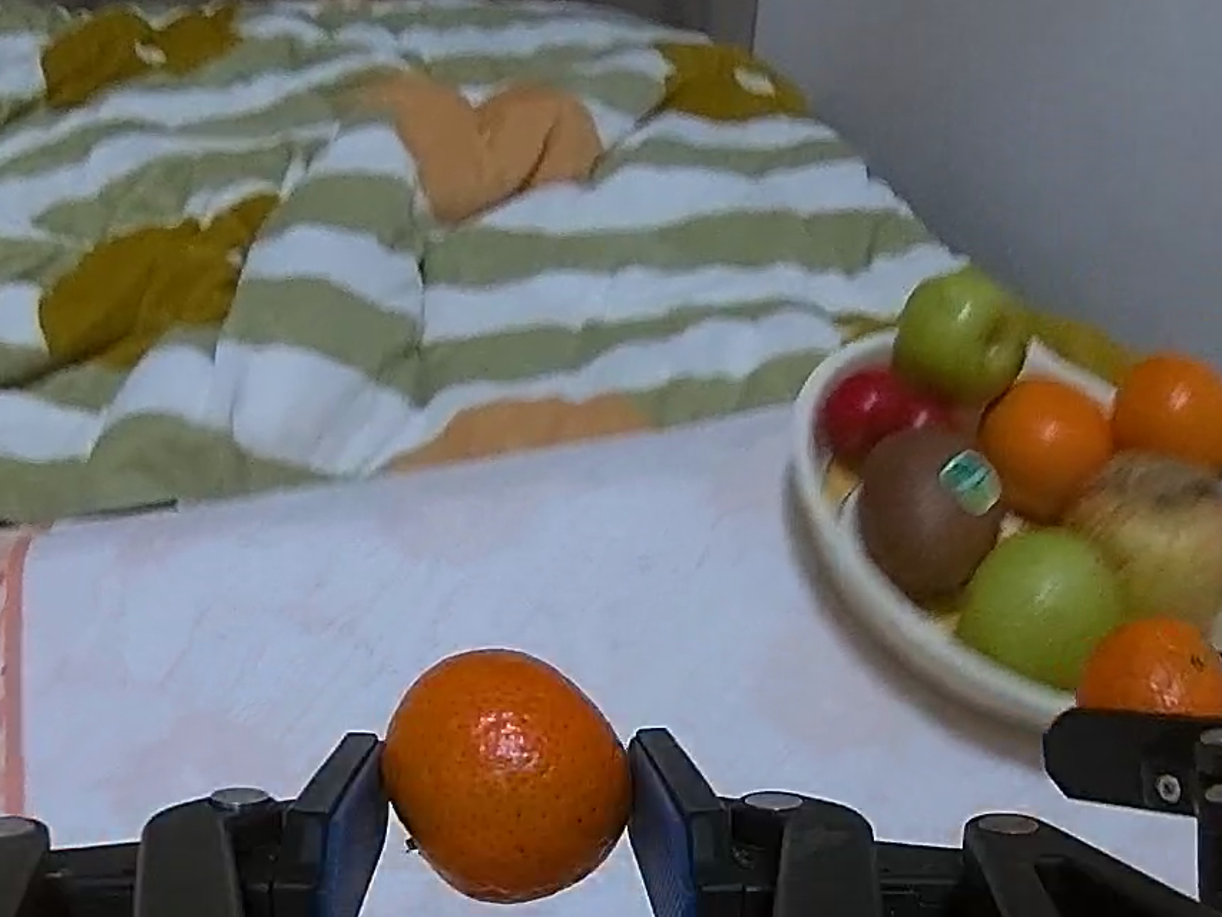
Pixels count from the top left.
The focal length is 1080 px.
the mandarin how wide
A. 0.4 inches B. 1.2 inches C. 0.8 inches D. 0.6 inches

B.

